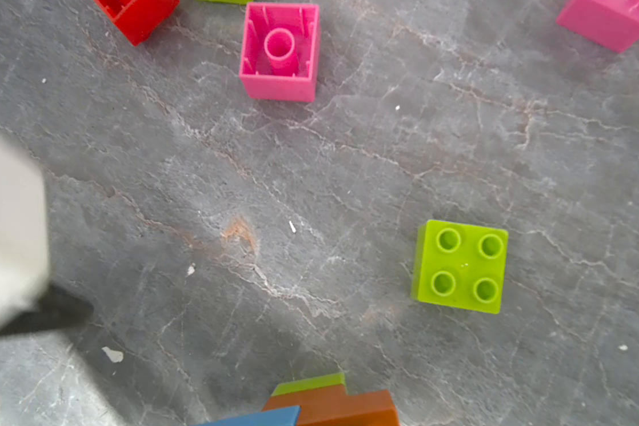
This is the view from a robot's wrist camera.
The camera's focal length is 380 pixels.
Any idea how wide the green lego brick at <459, 252> is?
A) 0.016 m B) 0.034 m
B)
Farther one, the green lego brick at <459, 252> or the orange brick at <330, 407>?
A) the orange brick B) the green lego brick
B)
What's the straight distance from the green lego brick at <459, 252> over to the orange brick at <330, 407>?
A) 0.147 m B) 0.283 m C) 0.077 m D) 0.040 m
C)
